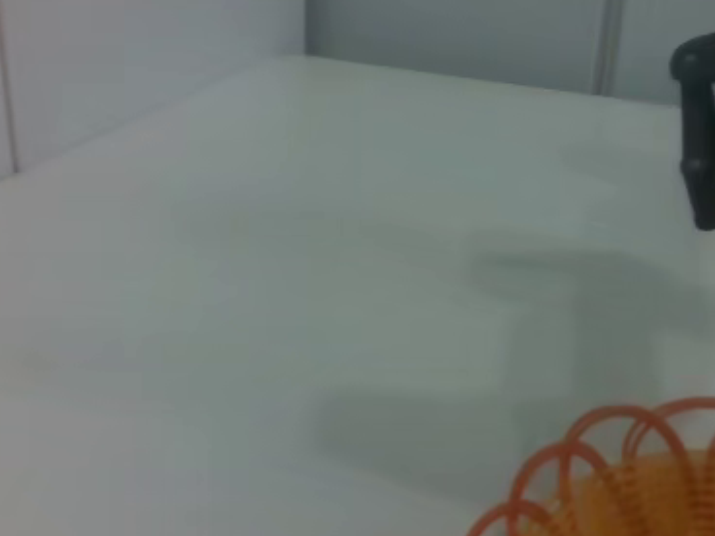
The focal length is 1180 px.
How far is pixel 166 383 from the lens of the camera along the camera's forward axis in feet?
1.462

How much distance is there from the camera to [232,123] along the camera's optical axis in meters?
0.751

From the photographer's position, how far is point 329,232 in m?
0.588

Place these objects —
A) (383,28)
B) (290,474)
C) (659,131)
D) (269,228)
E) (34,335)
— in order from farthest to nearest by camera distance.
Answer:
1. (383,28)
2. (659,131)
3. (269,228)
4. (34,335)
5. (290,474)

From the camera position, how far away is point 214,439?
0.411 meters

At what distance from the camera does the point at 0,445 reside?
405 mm

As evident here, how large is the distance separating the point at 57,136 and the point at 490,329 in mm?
304

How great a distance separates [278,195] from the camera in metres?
0.635

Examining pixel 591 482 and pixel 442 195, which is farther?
pixel 442 195

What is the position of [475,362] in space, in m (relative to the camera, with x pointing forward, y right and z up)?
(0.467, 0.047, -0.037)

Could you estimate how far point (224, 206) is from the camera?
0.615 metres

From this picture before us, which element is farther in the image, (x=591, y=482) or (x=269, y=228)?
(x=269, y=228)

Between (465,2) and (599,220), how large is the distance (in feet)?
1.002

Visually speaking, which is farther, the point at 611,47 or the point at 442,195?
the point at 611,47

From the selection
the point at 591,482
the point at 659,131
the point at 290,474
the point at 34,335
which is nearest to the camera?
the point at 591,482

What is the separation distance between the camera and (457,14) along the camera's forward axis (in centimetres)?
86.7

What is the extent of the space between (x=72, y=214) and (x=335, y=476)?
0.269 metres

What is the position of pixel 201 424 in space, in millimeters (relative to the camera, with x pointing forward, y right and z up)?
(420, -56, -56)

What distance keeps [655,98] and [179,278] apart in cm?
43.3

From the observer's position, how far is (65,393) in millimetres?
438

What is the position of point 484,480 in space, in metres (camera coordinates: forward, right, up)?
(0.391, 0.042, -0.071)

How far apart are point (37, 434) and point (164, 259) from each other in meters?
0.155

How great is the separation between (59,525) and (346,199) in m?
0.304
